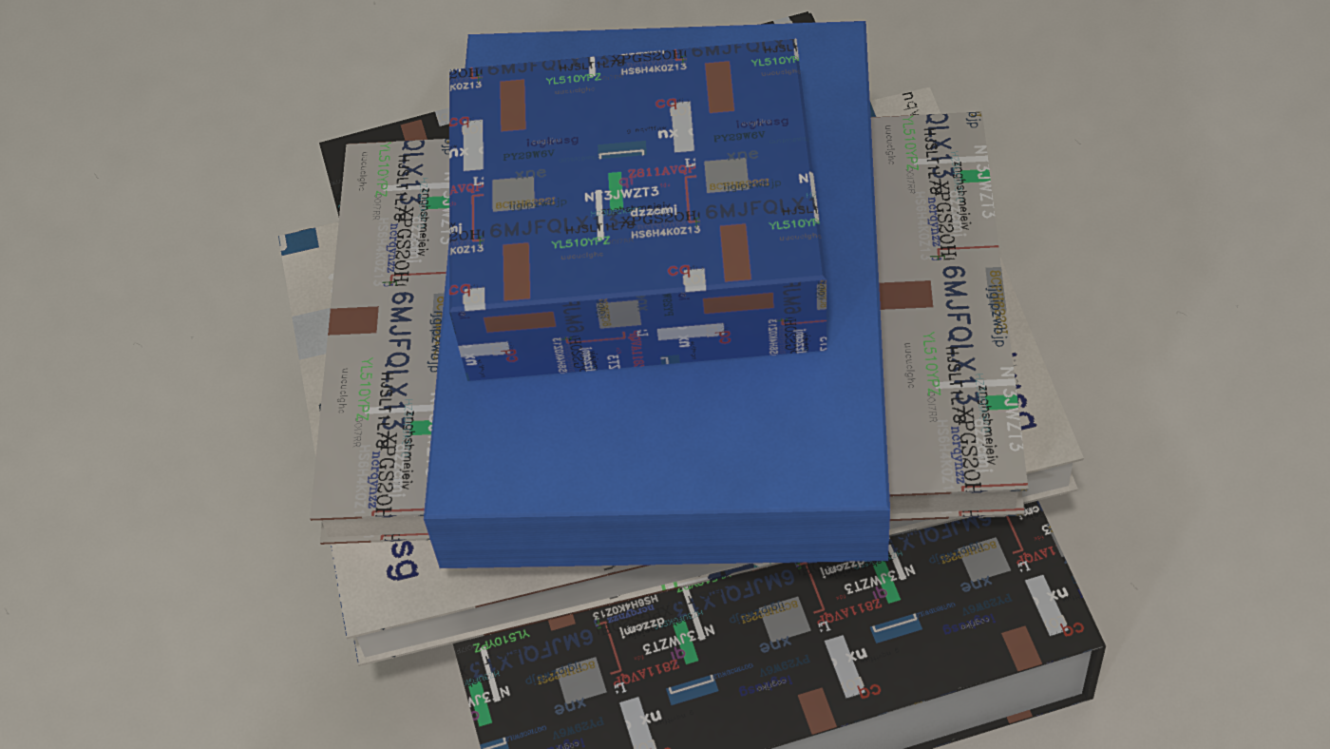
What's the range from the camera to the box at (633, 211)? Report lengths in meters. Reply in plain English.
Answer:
From the lens, the box at (633, 211) is about 0.494 m away.
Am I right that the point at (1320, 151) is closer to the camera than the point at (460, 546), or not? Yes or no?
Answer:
no
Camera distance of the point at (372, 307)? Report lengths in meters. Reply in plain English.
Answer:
The point at (372, 307) has a depth from the camera of 0.553 m.
